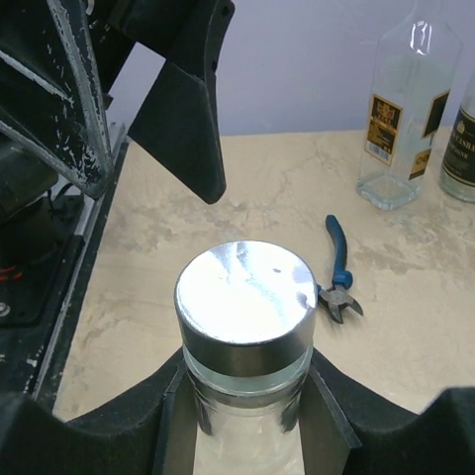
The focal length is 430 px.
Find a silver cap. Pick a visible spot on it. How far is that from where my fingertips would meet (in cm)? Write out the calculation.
Where the fingertips would meet: pixel (248, 348), depth ~ 14.6 cm
Silver cap: pixel (245, 289), depth ~ 9.7 cm
Ahead = object depth - fingertip depth = 9.7 - 14.6 = -4.9 cm
Right of the fingertips ~ 0.0 cm
Down from the fingertips ~ -2.5 cm
Straight-line distance = sqrt(ahead**2 + right**2 + down**2) = sqrt((-4.9)**2 + 0.0**2 + (-2.5)**2) = 5.5 cm
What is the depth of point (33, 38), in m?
0.155
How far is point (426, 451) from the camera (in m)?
0.044
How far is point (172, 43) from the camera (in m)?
0.249
